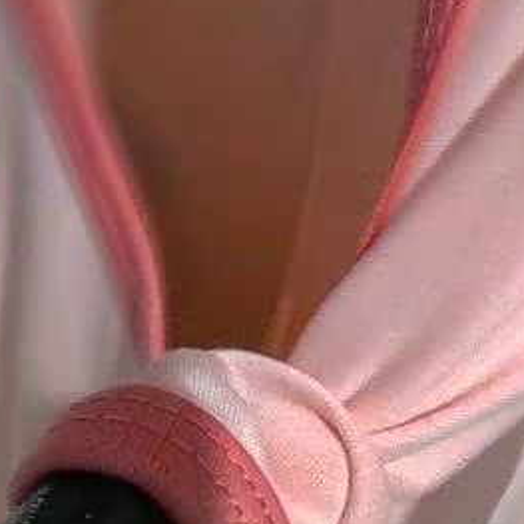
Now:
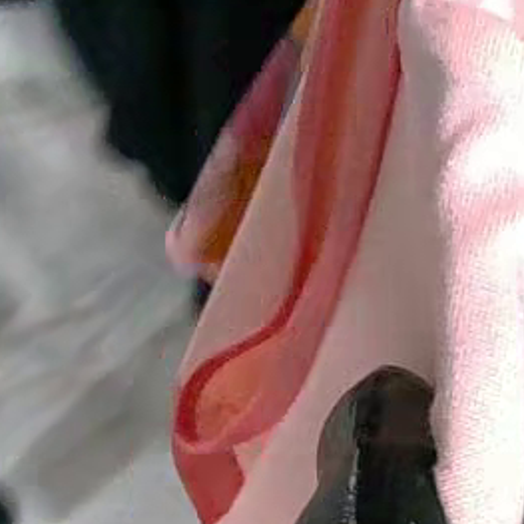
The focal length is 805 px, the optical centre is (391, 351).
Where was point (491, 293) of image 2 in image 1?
moved
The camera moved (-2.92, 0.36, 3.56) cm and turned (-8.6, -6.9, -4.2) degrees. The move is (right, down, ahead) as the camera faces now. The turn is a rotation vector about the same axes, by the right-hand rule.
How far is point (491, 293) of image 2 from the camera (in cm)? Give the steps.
In image 1: it moved, so can't triangulate
Estimated depth ~ 7.2 cm
